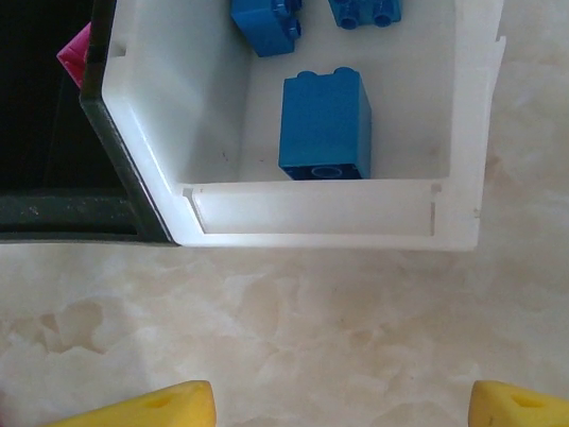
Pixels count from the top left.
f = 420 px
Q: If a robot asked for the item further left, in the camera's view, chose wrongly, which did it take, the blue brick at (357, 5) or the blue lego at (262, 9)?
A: The blue brick.
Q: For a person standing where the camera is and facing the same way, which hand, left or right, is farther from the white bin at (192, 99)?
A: Right.
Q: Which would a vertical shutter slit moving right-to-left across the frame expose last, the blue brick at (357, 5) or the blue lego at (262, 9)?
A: The blue lego.
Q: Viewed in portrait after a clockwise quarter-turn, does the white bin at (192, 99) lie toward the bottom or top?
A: Top.
